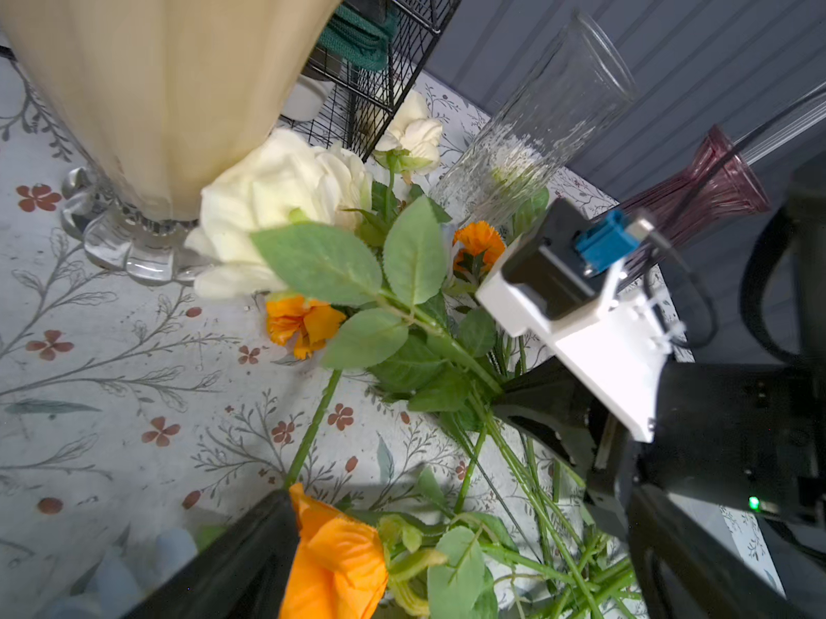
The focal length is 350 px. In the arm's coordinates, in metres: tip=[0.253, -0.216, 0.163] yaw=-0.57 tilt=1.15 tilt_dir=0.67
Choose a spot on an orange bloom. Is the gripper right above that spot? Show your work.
Orange bloom: pixel (339, 562)
Spot straight below the gripper: (344, 522)
Error right in the picture ≈ -0.002 m
Error up in the picture ≈ -0.014 m
Picture right, in the arm's axes = (cos(yaw), sin(yaw)) = (cos(-0.57), sin(-0.57)) = (0.842, -0.540)
Picture up, in the arm's axes = (-sin(yaw), cos(yaw)) = (0.540, 0.842)
Move = error right · picture right + error up · picture up = -0.002 · (0.842, -0.540) + (-0.014) · (0.540, 0.842) = (-0.009, -0.011) m
New position = tip + move = (0.253, -0.216) + (-0.009, -0.011) = (0.244, -0.227) m
Distance to move = √((-0.009)² + (-0.011)²) = 0.014 m
Lined up (within 0.02 m)? 0.014 < 0.02, so yes
